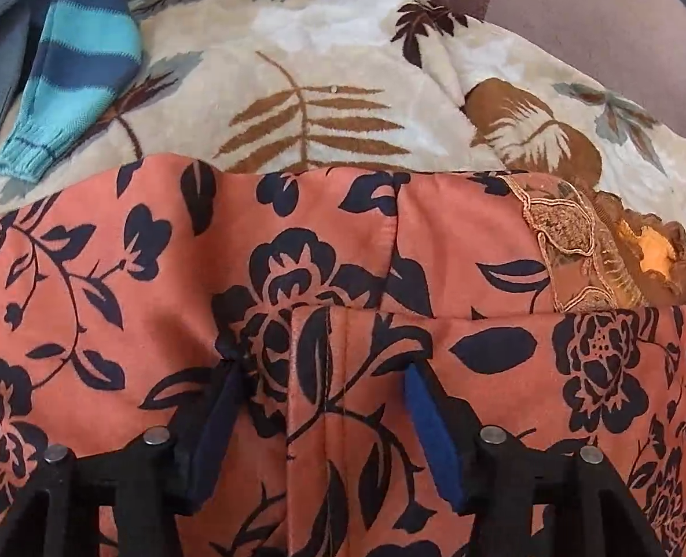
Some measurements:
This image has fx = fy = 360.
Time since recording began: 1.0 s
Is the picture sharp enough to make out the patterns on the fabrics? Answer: Yes, fairly sharp
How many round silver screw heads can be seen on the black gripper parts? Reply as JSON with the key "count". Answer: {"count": 4}
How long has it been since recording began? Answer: It has been 1.0 s since recording began.
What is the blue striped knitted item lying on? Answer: The cream leaf-patterned blanket
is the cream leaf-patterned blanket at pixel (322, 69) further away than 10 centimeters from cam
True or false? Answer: True.
